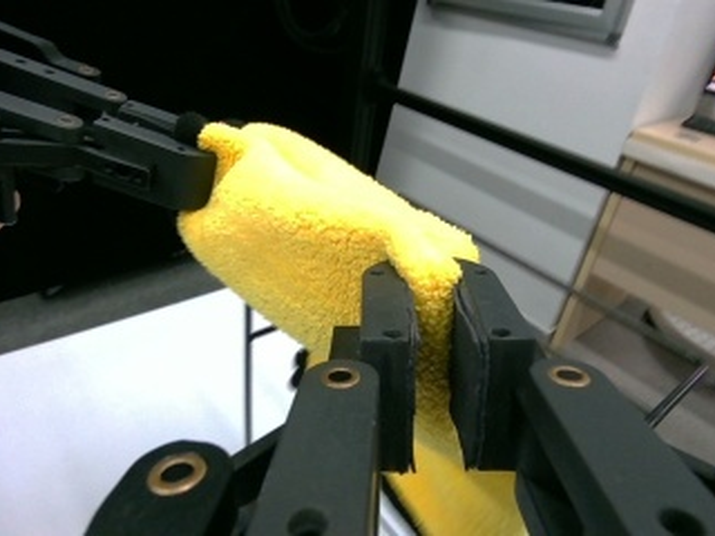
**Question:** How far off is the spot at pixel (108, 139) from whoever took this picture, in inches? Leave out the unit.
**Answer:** 6.6

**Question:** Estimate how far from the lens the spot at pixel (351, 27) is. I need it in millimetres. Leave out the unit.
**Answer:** 1407

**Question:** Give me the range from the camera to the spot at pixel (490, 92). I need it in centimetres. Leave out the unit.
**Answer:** 144.9

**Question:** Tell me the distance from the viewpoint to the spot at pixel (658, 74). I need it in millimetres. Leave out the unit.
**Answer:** 1135

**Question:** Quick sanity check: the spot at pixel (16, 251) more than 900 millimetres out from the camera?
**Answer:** Yes

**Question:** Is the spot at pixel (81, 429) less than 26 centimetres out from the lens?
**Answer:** No

